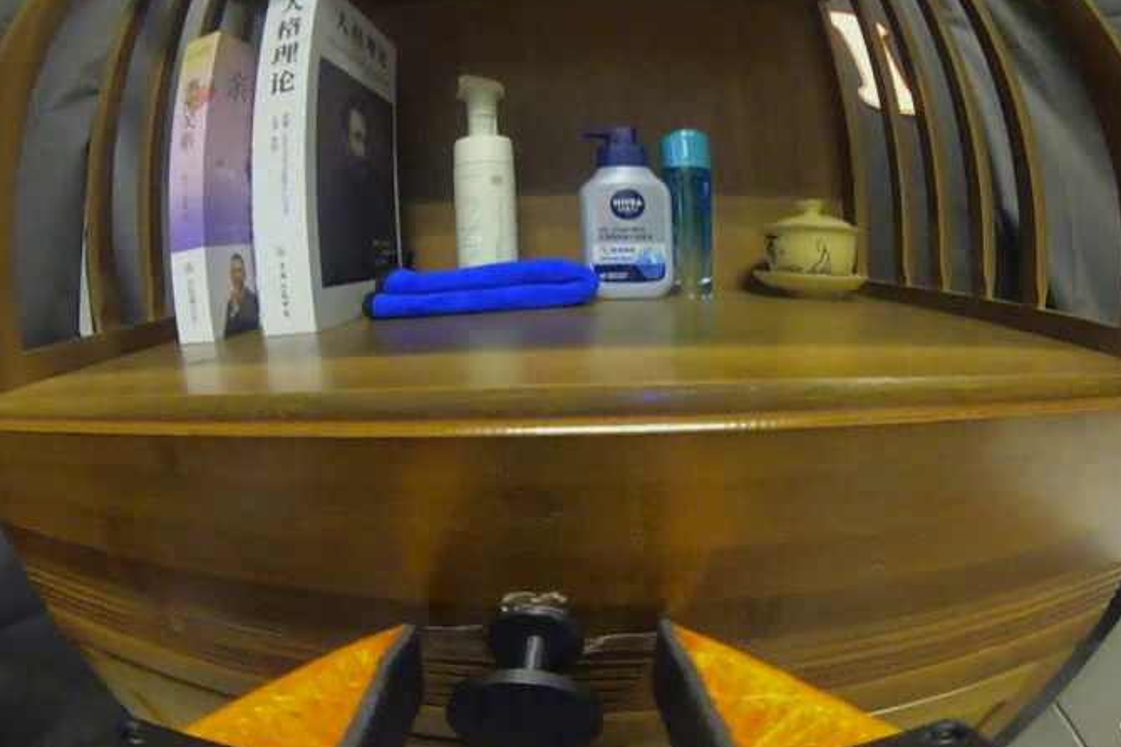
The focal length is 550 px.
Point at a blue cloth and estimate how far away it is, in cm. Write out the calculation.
Location: (485, 297)
Endpoints: (374, 295), (597, 280)
Size in the image = sqrt((597 - 374)^2 + (295 - 280)^2) = 224 px
Real size: about 13.1 cm
Distance = focal length * real size / size in the image = 550 * 13.1 / 224 = 32.2 cm
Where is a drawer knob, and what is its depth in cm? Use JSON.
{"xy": [525, 699], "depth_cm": 11.3}
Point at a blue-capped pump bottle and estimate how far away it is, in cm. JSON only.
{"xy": [625, 213], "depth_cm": 32.9}
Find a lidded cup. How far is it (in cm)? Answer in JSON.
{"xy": [811, 247], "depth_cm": 33.2}
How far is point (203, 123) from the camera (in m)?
0.229
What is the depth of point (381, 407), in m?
0.145
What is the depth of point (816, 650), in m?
0.153
